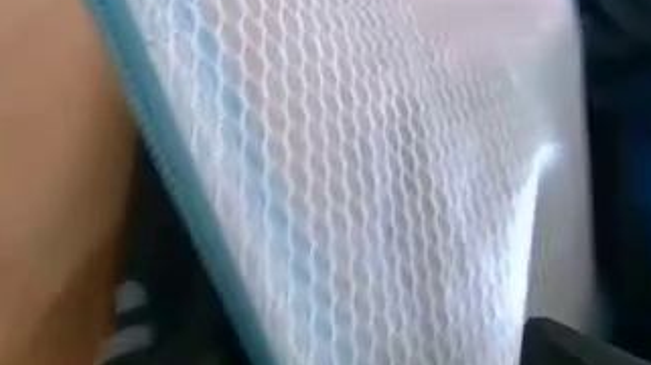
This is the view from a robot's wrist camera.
depth at the surface at column 74, row 157 (cm): 14.4
depth reading for the surface at column 31, row 331 (cm): 13.2
range to the surface at column 114, row 359 (cm): 14.3
